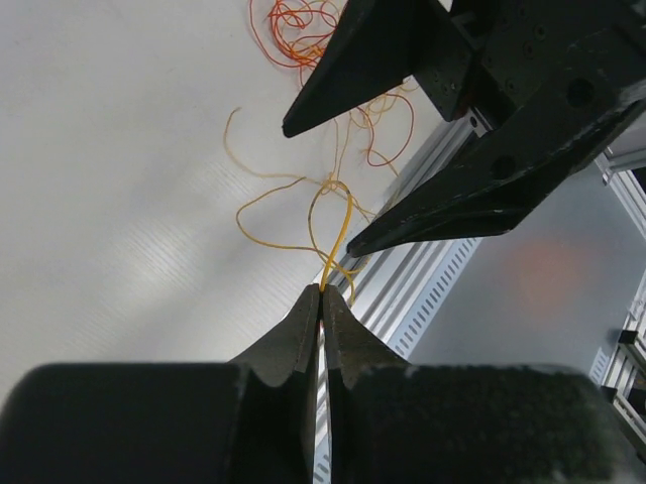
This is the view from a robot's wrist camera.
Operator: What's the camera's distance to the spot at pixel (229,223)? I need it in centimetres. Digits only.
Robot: 41.9
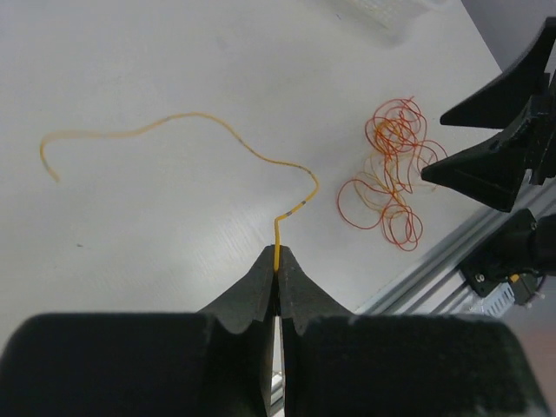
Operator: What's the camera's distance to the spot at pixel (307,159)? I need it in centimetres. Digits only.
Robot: 51.2
